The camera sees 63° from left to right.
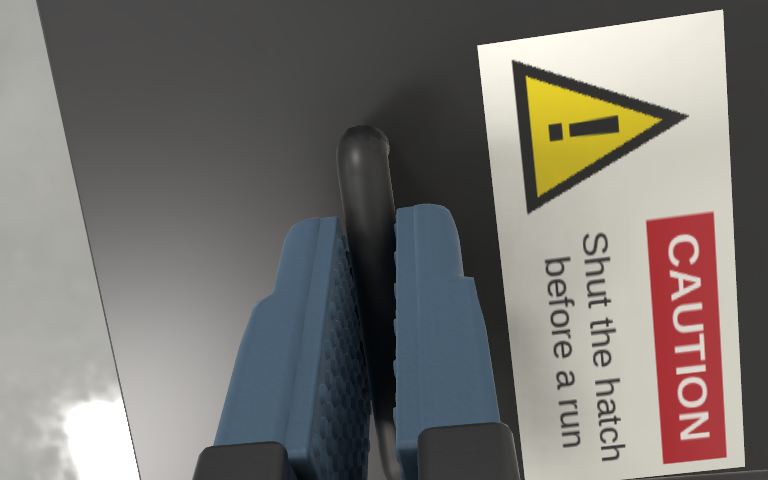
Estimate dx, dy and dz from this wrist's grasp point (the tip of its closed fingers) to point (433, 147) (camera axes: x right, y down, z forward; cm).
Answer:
(1.1, -3.0, 0.9)

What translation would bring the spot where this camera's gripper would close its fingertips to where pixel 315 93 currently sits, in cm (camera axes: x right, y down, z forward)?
(-1.5, -4.1, 0.8)

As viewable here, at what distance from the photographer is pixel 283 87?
13.9 centimetres

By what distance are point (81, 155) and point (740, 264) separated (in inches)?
5.96

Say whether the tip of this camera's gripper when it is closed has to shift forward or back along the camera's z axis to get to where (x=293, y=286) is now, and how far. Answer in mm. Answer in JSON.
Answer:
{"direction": "back", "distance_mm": 27}

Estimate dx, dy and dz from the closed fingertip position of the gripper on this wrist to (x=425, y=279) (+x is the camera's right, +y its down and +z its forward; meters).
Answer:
(0.007, -0.003, -0.031)

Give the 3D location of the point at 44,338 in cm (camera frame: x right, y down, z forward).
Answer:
(-83.7, 24.3, 155.0)

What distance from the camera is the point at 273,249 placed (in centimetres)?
14.5

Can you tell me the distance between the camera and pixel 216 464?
0.256 ft

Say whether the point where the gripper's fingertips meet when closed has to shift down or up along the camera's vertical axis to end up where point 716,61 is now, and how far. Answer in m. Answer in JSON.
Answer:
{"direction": "up", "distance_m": 0.047}

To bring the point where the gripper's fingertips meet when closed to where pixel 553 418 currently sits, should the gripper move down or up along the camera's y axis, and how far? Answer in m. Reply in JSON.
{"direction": "down", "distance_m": 0.033}

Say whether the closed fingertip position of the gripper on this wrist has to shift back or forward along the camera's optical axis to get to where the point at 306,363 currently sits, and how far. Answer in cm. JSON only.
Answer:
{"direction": "back", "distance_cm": 4.0}

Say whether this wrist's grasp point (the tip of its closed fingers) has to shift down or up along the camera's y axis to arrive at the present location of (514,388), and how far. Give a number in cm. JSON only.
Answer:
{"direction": "down", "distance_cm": 2.6}

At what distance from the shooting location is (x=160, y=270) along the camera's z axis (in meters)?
0.147

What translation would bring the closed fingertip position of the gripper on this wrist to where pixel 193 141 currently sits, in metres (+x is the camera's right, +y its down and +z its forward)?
(-0.043, -0.031, 0.011)

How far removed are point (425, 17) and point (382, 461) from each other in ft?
0.308

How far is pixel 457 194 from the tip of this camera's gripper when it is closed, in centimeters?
2.8

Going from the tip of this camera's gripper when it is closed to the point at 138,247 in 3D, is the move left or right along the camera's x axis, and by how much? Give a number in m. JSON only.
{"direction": "left", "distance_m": 0.057}

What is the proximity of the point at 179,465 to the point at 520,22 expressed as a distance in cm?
13.1

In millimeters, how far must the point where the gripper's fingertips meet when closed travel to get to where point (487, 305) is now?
29
